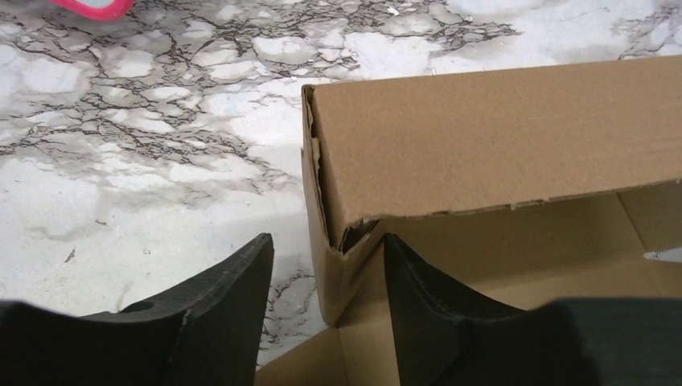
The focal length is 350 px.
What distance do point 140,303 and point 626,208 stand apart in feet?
0.786

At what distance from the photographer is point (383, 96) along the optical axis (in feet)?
0.337

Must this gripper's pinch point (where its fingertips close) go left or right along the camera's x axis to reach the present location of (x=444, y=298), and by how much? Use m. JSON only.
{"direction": "right", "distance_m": 0.030}

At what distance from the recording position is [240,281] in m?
0.096

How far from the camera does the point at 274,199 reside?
0.601 feet

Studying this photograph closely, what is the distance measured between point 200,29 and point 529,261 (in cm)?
23.9

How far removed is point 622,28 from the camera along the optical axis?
25.6 centimetres

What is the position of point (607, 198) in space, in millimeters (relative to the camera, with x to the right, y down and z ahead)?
(151, 1, 198)

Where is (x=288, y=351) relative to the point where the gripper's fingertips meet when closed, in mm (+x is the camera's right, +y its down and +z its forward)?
(-18, 51, 7)

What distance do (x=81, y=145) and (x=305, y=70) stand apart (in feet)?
0.431

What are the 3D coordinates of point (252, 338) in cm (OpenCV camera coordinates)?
(-2.9, 4.4, 10.9)

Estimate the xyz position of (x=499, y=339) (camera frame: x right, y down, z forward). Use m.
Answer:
(0.021, 0.019, 0.046)

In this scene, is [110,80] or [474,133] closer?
[474,133]

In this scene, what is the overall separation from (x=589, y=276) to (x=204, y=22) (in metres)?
0.271

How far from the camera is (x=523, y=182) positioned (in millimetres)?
90

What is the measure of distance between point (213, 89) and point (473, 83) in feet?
0.511

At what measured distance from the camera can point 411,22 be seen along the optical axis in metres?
0.239

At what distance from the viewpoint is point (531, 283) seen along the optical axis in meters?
0.177

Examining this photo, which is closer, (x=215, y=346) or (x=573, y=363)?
(x=573, y=363)

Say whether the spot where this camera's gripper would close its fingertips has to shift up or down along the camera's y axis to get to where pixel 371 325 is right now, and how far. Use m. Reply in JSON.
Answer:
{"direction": "down", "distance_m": 0.041}

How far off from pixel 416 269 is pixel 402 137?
38 millimetres

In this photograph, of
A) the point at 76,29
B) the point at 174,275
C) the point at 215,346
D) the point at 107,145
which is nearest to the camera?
the point at 215,346

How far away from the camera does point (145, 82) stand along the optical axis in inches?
8.00

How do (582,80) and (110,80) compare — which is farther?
(110,80)

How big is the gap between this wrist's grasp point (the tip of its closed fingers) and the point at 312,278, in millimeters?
30

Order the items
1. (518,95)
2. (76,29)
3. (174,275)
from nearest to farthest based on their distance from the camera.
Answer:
(518,95) → (174,275) → (76,29)

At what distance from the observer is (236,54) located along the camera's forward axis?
0.217 metres
